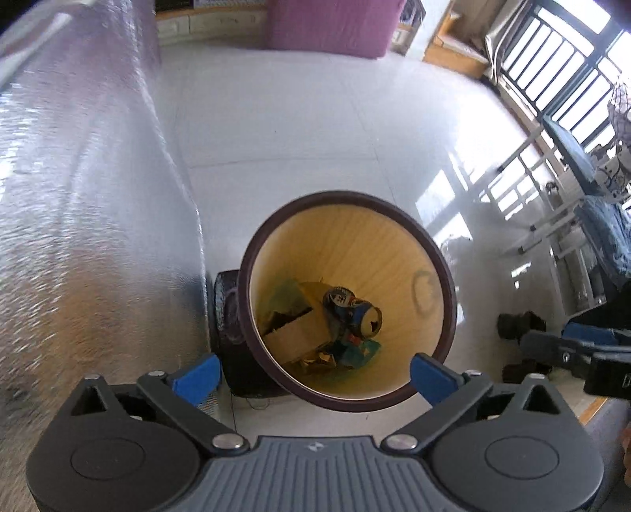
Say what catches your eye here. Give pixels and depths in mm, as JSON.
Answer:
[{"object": "dark-rimmed round yellow bin", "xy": [448, 284], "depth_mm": 320}]

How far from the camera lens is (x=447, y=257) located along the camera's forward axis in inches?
37.77

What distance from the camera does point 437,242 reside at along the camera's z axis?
97.3cm

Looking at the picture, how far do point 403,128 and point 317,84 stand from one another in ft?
1.508

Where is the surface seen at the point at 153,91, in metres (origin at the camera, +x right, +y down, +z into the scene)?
(-0.189, -0.222, 0.241)

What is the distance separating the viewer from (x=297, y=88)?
1.126 metres

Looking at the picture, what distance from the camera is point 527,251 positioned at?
109.6 centimetres

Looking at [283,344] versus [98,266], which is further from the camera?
[283,344]

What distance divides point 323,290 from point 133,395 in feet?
1.464

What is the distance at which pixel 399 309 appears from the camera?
40.7cm

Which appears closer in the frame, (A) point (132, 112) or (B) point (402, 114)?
(A) point (132, 112)

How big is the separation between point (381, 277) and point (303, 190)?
60.5cm

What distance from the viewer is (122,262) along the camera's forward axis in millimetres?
191

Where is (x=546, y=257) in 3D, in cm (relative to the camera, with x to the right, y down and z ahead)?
(110.8, -13.9, 111.7)

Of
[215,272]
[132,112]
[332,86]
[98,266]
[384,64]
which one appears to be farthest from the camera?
[384,64]

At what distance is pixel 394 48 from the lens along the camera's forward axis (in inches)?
58.99

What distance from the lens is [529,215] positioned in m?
1.188

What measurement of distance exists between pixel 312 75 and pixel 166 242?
1.345m
